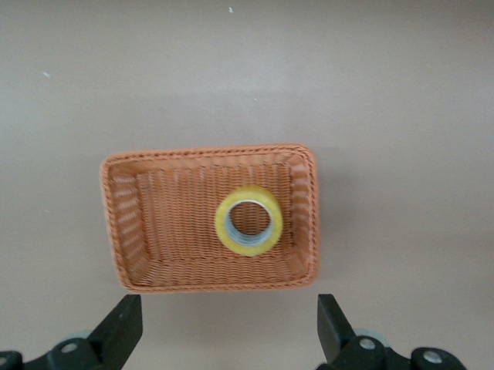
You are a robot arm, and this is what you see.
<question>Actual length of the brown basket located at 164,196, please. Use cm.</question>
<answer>around 34.5 cm</answer>
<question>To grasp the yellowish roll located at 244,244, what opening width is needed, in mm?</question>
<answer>The yellowish roll located at 244,244: about 111 mm.</answer>
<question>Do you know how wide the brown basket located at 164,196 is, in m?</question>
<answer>0.242 m</answer>
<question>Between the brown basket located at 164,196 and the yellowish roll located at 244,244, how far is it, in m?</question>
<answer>I'd say 0.172 m.</answer>
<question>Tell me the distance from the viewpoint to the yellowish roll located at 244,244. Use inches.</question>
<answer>That's 19.8 in.</answer>
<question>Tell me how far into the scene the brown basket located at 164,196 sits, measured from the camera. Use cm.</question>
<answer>54.4 cm.</answer>
